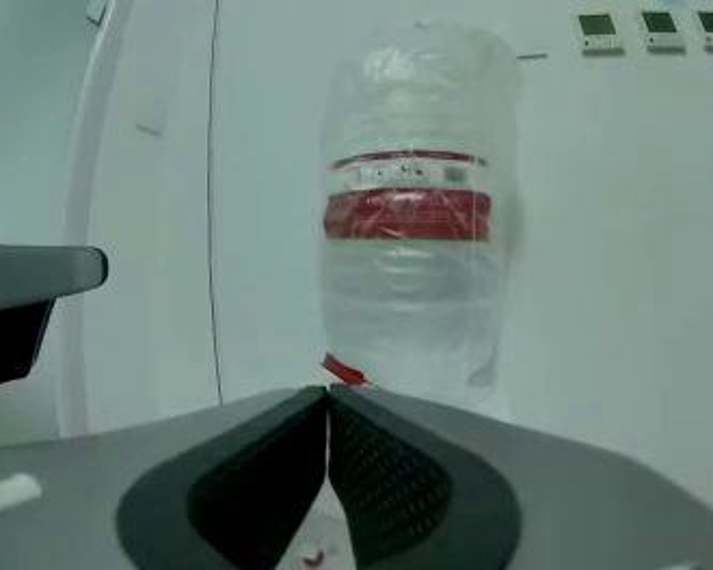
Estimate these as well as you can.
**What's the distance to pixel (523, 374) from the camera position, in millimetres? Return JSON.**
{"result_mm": 556}

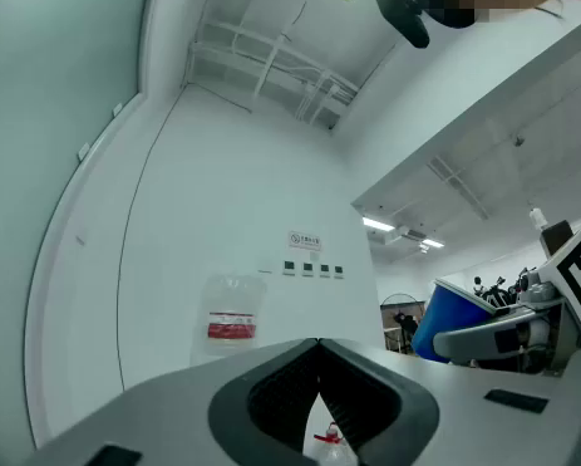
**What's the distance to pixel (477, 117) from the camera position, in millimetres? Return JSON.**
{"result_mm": 787}

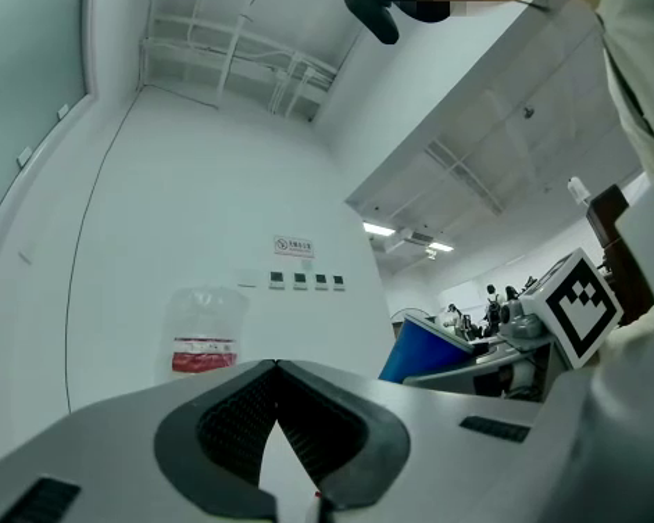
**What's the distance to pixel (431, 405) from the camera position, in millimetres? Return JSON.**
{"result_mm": 64}

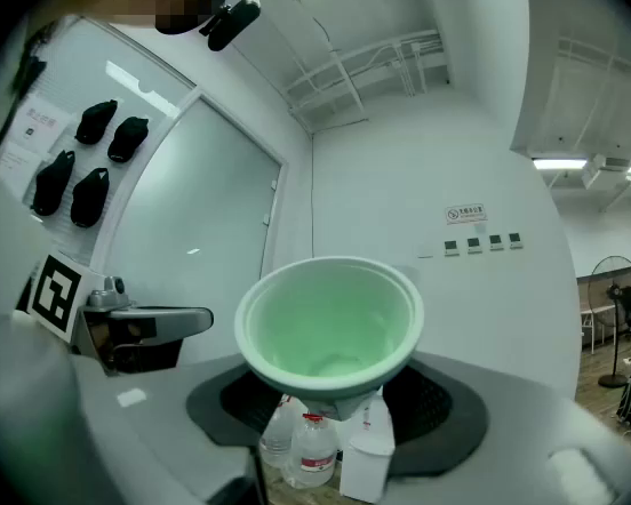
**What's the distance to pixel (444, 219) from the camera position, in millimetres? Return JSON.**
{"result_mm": 916}

